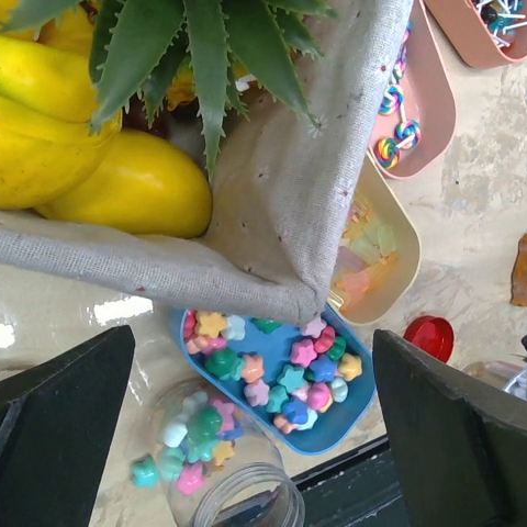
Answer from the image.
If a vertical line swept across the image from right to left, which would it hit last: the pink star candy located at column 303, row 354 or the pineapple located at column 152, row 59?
The pineapple.
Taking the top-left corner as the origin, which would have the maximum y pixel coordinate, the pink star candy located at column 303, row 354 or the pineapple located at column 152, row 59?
The pink star candy.
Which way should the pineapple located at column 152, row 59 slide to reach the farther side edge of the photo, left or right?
Right.
